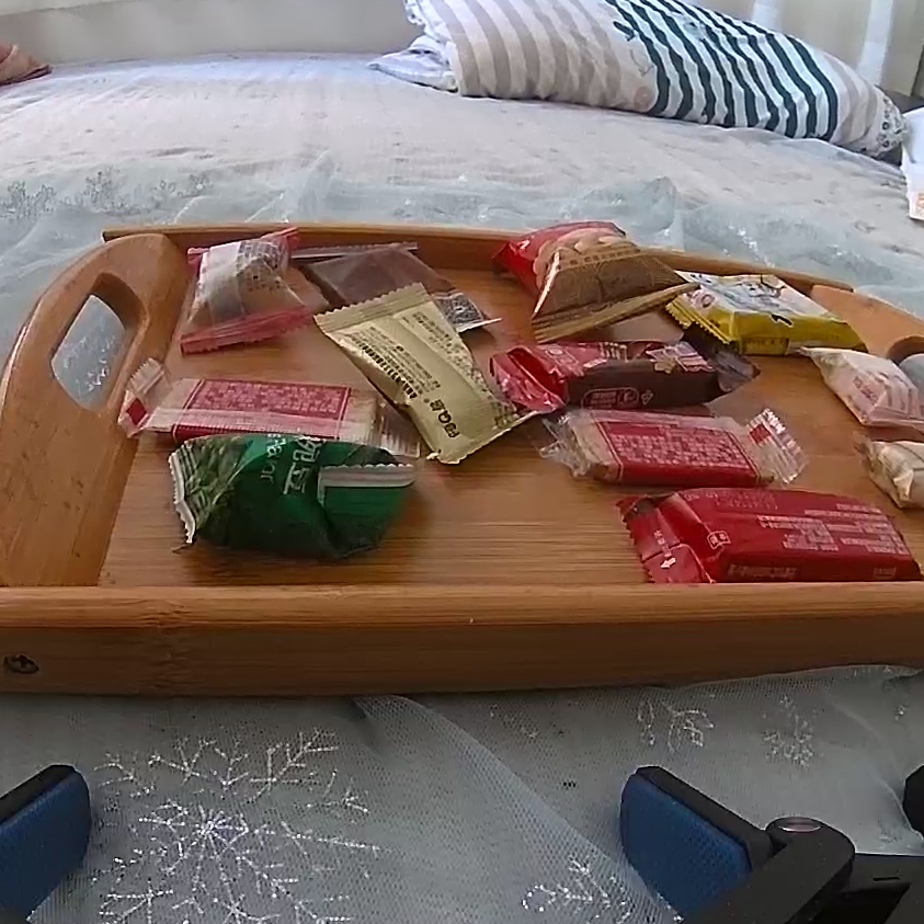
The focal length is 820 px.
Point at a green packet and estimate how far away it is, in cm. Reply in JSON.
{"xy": [285, 498], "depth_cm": 18.0}
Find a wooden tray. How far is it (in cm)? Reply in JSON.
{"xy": [477, 624], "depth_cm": 15.7}
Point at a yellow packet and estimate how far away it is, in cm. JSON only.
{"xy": [767, 317], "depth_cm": 29.8}
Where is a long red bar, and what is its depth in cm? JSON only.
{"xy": [773, 538], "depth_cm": 18.6}
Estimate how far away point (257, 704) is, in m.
0.166
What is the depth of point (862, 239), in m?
0.600
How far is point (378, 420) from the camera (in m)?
0.234
